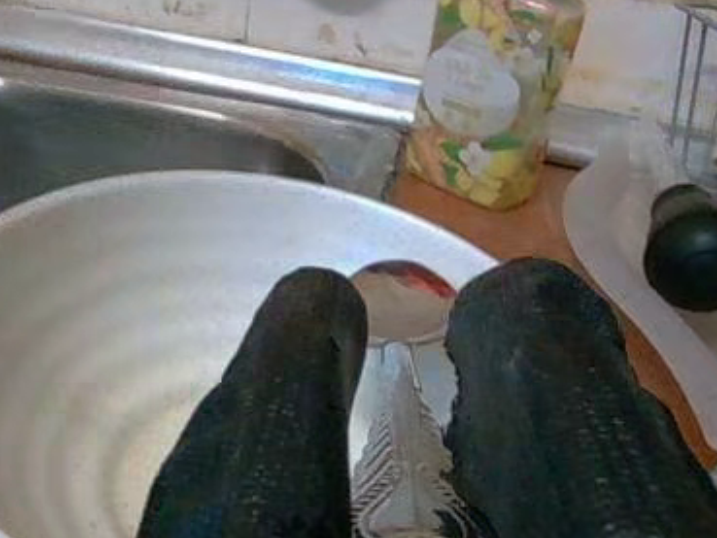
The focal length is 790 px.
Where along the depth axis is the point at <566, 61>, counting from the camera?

Its depth is about 42.9 cm.

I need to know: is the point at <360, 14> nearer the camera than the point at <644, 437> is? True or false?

False

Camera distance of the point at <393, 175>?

That's 47.3 cm.

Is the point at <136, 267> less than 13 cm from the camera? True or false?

False

